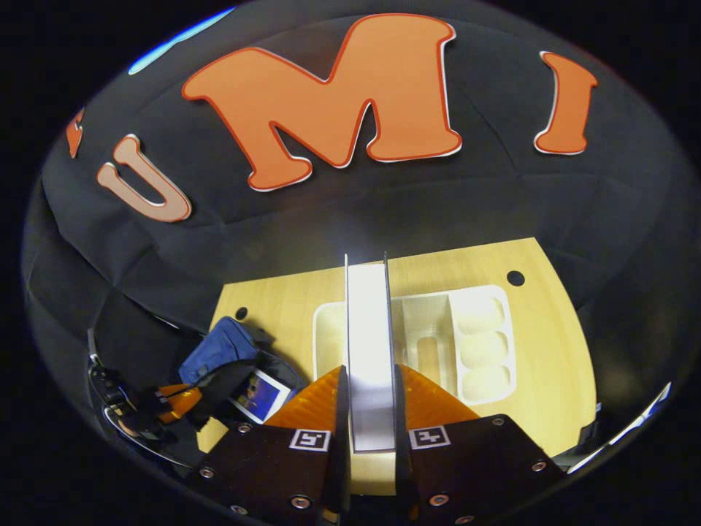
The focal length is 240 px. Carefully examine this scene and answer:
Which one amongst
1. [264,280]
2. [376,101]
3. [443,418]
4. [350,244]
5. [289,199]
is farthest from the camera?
[264,280]

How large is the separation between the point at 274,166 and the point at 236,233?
251 millimetres

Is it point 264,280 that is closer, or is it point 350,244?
point 350,244

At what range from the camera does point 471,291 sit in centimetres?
36.3

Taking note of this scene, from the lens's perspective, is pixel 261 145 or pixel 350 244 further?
pixel 350 244

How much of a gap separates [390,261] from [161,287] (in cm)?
73.8

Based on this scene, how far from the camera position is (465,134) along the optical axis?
0.276 m

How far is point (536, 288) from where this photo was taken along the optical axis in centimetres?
48.5

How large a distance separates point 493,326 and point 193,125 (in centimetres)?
61.9

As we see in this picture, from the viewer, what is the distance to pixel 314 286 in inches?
27.48

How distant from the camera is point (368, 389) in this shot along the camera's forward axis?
126 millimetres

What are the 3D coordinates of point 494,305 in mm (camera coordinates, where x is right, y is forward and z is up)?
(247, 343, -81)

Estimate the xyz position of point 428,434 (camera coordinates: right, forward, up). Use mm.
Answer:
(27, 58, -69)

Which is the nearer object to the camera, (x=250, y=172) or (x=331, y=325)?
(x=250, y=172)

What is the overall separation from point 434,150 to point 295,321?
584 millimetres

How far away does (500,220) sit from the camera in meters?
0.487

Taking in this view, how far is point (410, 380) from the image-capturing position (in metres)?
0.114

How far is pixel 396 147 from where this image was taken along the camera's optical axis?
0.311 metres

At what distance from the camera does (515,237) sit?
0.563 m

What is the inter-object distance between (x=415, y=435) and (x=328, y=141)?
1.201ft

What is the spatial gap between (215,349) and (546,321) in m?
0.866

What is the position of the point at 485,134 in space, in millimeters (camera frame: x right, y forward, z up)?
(207, 268, 232)

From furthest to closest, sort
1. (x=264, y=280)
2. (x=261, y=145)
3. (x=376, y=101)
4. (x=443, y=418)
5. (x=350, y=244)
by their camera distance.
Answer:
(x=264, y=280), (x=350, y=244), (x=261, y=145), (x=376, y=101), (x=443, y=418)
